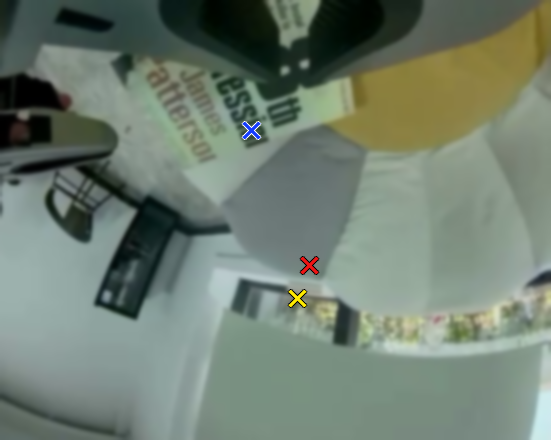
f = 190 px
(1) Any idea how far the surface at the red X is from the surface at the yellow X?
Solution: 967 mm
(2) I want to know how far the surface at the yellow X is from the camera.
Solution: 1271 mm
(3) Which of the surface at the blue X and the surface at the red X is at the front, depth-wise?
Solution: the surface at the blue X
